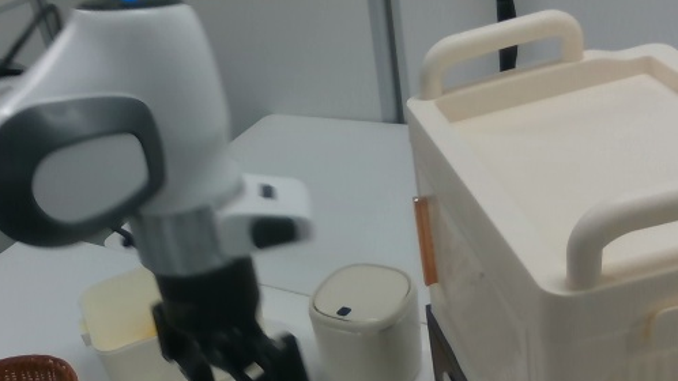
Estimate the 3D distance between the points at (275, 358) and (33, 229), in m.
0.199
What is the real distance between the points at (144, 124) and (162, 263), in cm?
10.8
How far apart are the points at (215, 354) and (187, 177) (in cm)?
15.3
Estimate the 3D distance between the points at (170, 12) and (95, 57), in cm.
5.3
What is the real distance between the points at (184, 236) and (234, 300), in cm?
6.9
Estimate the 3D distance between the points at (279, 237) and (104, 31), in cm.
17.7
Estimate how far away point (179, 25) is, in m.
0.500
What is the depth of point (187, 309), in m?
0.591
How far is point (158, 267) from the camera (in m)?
0.572
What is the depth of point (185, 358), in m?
0.669
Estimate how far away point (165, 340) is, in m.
0.690
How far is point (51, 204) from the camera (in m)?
0.477
